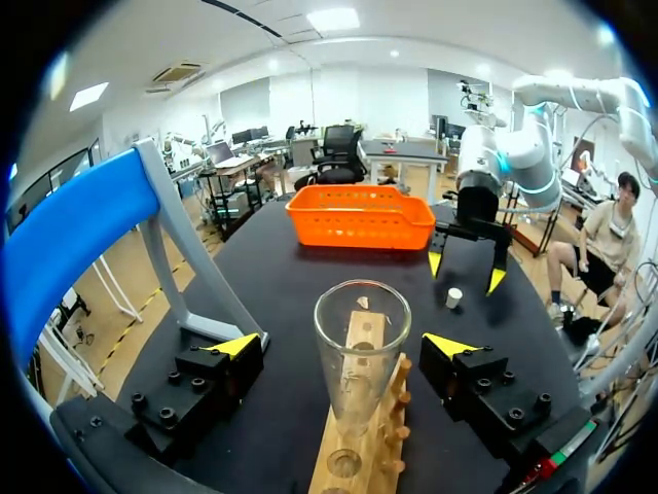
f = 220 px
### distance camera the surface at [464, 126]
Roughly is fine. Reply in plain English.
The surface at [464, 126] appears at a camera distance of 3927 millimeters.

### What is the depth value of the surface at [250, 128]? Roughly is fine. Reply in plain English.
The surface at [250, 128] is at a depth of 4591 millimeters.

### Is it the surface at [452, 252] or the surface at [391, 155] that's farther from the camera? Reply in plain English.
Of the surface at [452, 252] and the surface at [391, 155], the more distant from the viewpoint is the surface at [391, 155].

